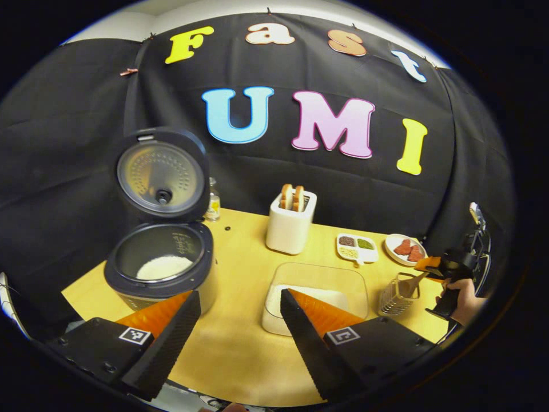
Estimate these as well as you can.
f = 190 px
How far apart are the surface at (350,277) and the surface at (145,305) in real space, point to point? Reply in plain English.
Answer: It comes to 0.45 metres.
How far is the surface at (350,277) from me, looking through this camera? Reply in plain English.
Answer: Depth: 0.40 metres.
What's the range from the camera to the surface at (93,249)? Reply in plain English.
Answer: The camera is 0.57 metres from the surface at (93,249).
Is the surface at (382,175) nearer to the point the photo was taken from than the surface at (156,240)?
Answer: No
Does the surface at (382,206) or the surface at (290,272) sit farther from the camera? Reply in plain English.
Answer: the surface at (382,206)
